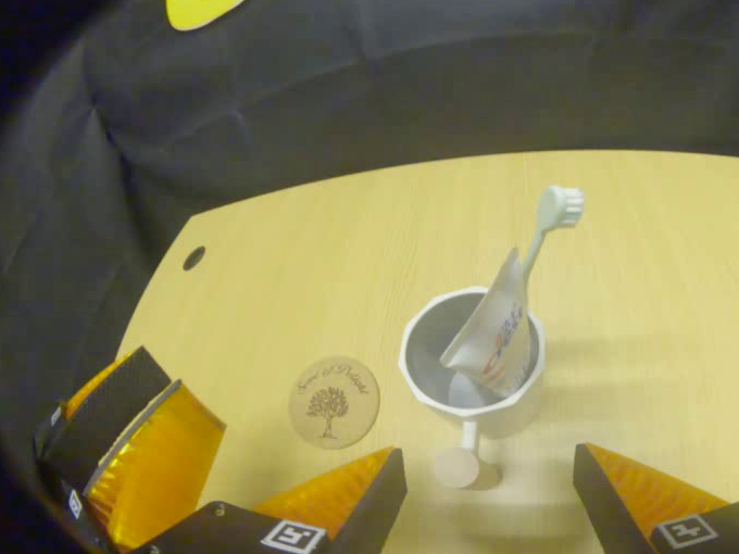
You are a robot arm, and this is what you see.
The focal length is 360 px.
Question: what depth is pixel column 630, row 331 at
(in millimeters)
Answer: The scene depth at pixel column 630, row 331 is 207 millimeters.

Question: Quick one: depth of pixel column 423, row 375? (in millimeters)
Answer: Pixel column 423, row 375 sits 190 millimeters from the camera.

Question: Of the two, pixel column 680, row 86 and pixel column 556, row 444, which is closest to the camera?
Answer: In this photo, of pixel column 680, row 86 and pixel column 556, row 444, the one closer to the camera is pixel column 556, row 444.

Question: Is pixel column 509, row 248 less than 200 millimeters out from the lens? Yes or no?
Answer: no

